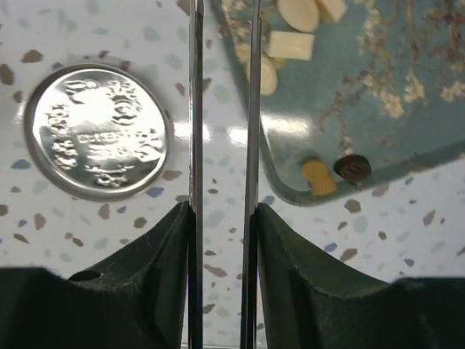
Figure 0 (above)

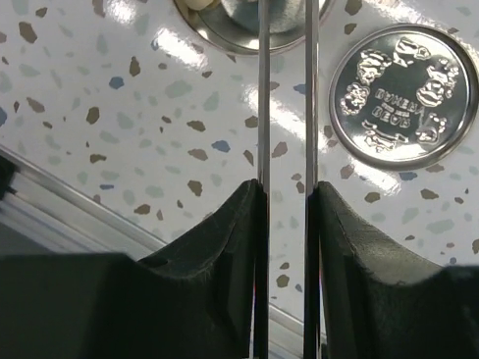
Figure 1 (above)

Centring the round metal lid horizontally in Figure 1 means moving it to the left.
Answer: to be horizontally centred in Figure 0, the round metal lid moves right.
